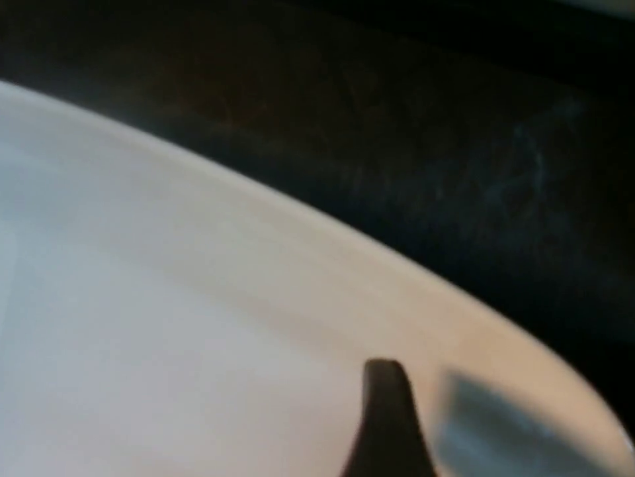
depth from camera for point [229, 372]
~149 millimeters.
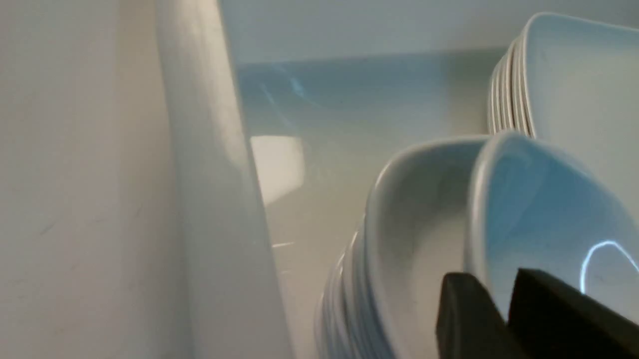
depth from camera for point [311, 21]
~403 millimeters.
